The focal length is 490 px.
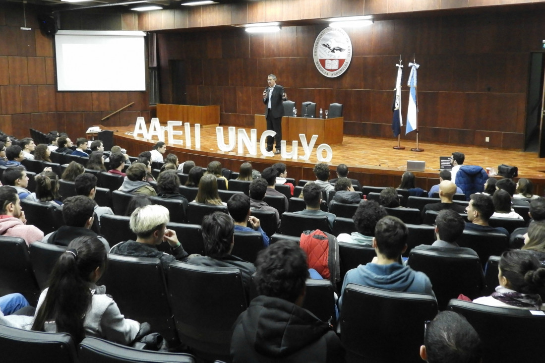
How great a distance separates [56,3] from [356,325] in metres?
13.3

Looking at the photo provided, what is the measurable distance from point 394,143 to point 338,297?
849 centimetres

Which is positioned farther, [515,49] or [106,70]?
[106,70]

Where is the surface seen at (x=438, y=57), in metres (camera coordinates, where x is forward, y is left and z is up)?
(10.87, -3.67, 2.73)

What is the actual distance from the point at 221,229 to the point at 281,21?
9.53 m

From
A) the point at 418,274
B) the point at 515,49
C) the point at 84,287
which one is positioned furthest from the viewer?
the point at 515,49

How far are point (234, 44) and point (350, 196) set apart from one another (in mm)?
10420

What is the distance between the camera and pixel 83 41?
13758 millimetres

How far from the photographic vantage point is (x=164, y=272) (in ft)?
8.85

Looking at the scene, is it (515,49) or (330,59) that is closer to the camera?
(515,49)

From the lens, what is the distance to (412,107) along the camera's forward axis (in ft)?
33.0

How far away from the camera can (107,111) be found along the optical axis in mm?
14383

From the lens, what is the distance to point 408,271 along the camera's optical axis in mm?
2420

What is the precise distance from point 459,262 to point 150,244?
5.87 feet

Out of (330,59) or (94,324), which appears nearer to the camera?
(94,324)

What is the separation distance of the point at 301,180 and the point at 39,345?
502 centimetres

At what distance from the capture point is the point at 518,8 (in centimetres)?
907

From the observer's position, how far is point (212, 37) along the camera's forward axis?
14523 mm

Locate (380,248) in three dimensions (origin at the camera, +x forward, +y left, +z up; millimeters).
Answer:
(2484, -545, -339)

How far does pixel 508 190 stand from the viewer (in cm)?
498

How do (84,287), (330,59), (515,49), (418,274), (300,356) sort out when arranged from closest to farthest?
(300,356)
(84,287)
(418,274)
(515,49)
(330,59)

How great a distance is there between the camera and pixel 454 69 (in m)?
10.7

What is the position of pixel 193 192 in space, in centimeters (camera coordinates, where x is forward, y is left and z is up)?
(528, 84, -12)
